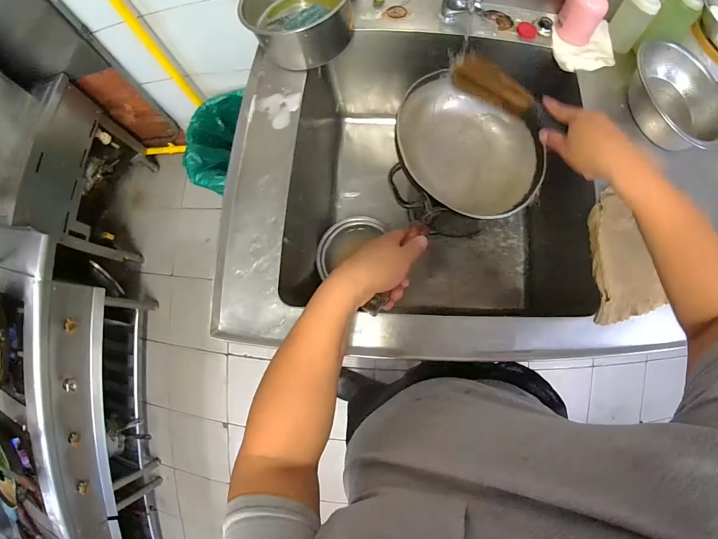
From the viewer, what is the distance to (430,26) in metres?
0.60

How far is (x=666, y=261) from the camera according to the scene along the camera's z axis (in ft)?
0.93

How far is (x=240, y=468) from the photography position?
33.2 cm

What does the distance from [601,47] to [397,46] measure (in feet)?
1.57

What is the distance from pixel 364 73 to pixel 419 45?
0.15 metres

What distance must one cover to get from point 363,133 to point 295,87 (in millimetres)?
419

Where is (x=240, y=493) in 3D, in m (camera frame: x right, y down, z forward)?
(-0.124, 0.228, 0.317)

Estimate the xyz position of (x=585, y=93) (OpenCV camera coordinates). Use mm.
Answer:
(420, -324, 545)

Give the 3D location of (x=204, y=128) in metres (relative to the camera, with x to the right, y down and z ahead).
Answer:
(-0.502, -0.435, 1.055)

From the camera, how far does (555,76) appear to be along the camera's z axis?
0.60 meters

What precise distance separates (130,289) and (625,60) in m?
2.04

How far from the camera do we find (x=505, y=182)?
2.149 ft

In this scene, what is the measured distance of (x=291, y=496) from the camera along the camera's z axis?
12.80 inches

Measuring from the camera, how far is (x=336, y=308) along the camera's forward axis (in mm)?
396

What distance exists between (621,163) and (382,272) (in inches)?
11.71

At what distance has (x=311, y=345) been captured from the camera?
0.38 meters

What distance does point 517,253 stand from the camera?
0.86m
